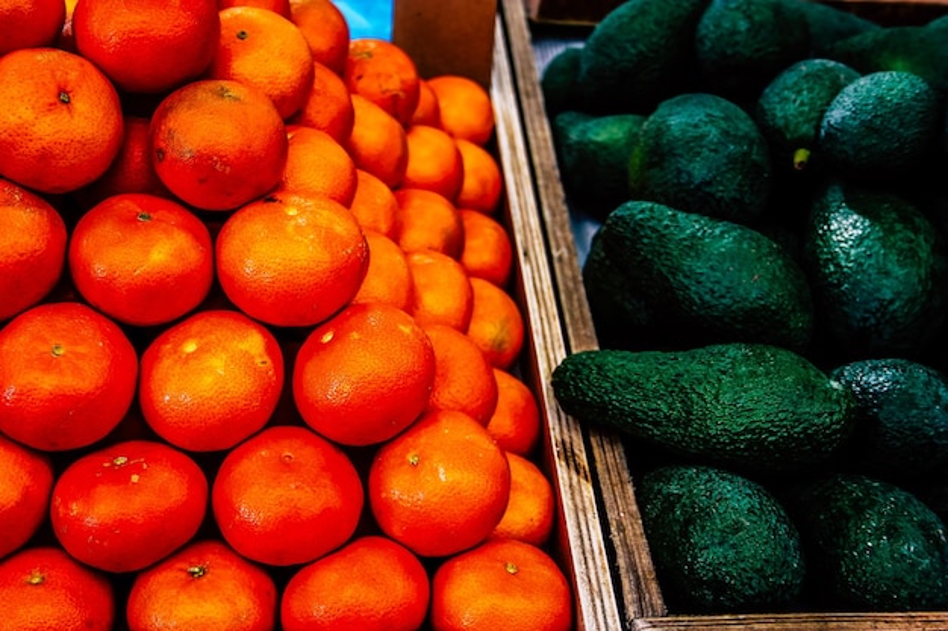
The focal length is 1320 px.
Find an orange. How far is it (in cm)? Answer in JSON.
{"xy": [127, 504], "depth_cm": 52.6}
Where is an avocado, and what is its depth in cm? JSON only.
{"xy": [712, 403], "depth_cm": 63.7}
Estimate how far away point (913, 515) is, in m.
0.617
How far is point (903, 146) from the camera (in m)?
0.696
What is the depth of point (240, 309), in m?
0.572
